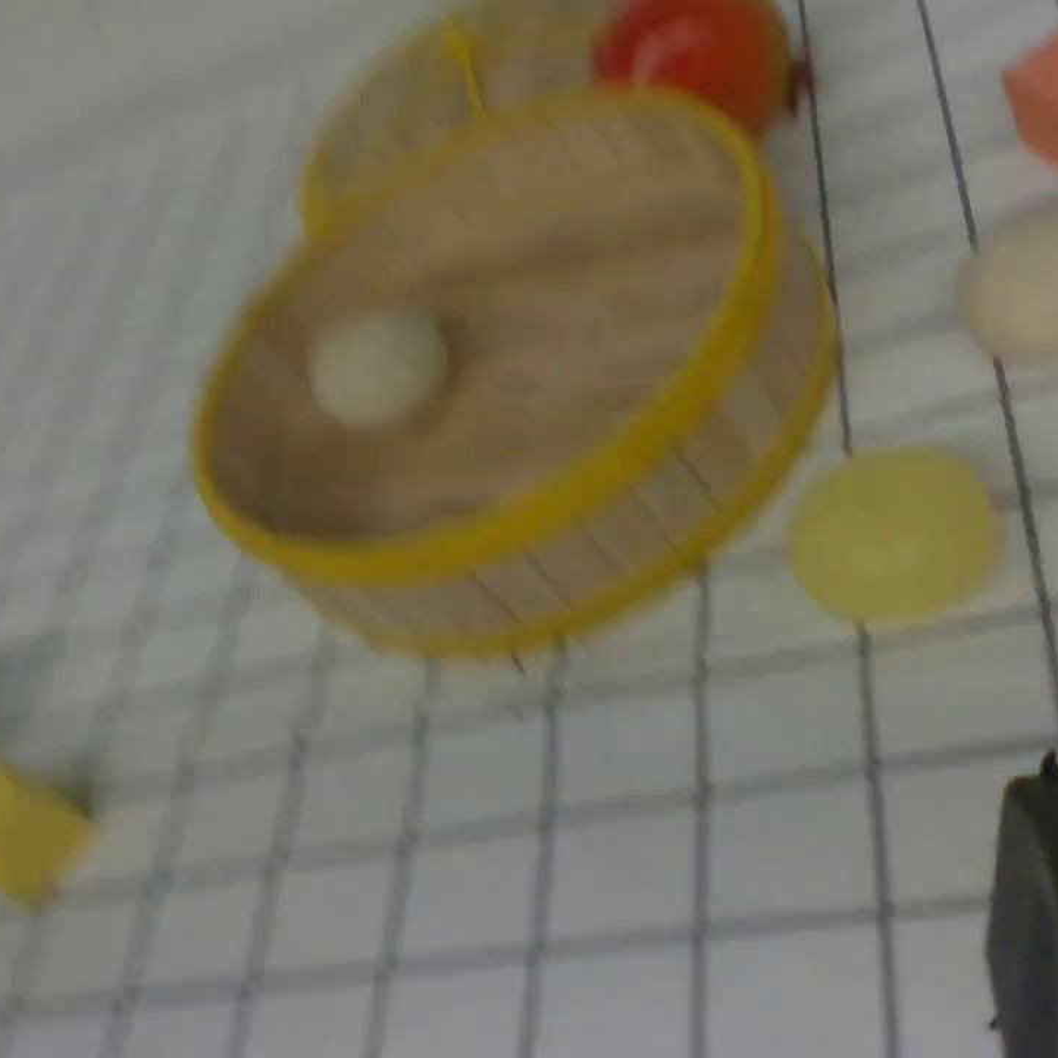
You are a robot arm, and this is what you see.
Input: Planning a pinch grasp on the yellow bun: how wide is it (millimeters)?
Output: 57 mm
